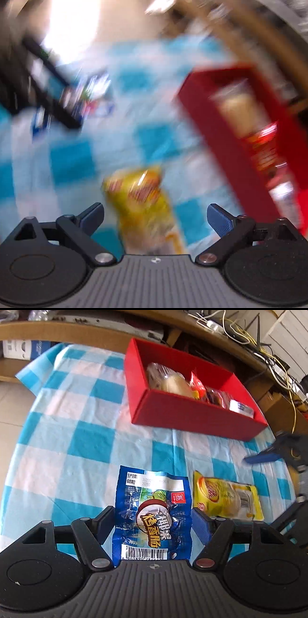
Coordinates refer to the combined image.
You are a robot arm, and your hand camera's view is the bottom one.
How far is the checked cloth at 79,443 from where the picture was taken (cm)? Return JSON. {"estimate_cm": 20.8}
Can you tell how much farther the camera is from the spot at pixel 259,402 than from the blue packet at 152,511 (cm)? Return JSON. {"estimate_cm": 44.8}
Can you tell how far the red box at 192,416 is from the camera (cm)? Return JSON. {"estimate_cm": 26.4}
